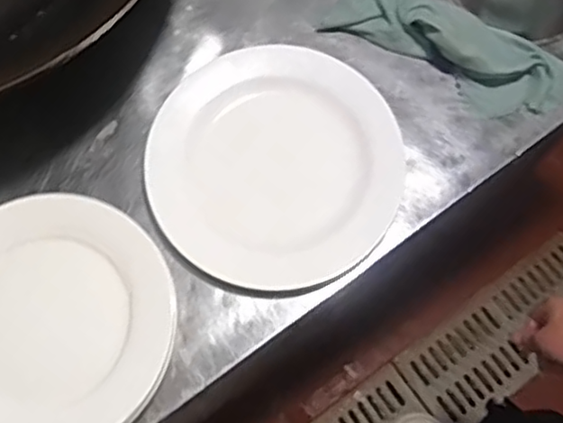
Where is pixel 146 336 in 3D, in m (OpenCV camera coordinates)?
(-0.136, 0.125, 0.680)

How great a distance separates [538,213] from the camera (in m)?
1.80

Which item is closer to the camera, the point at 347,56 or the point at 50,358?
the point at 50,358

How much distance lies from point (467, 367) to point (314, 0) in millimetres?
1006

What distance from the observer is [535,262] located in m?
1.58

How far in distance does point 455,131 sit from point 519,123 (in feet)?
0.25

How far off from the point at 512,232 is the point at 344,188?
3.908 feet

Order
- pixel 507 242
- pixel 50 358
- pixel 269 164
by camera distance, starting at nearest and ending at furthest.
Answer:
pixel 50 358, pixel 269 164, pixel 507 242

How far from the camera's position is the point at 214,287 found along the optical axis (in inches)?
27.80

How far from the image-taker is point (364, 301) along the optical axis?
1.56 meters

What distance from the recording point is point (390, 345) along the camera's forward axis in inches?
60.40

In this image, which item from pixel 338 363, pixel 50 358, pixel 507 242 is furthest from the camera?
pixel 507 242

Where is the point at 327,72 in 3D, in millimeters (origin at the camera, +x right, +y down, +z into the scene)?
(52, -157, 749)

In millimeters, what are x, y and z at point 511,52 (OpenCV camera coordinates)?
(270, -187, 777)

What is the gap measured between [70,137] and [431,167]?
433 mm

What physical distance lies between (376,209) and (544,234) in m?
1.21

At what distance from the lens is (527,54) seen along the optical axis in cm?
78.0

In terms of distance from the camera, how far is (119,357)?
0.67 meters

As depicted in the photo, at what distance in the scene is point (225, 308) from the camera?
0.70 m

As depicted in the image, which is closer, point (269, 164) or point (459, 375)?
point (269, 164)

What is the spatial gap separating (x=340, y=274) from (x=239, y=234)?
0.11 m

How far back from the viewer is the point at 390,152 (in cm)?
74.4

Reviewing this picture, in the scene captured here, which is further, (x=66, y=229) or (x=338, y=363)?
(x=338, y=363)
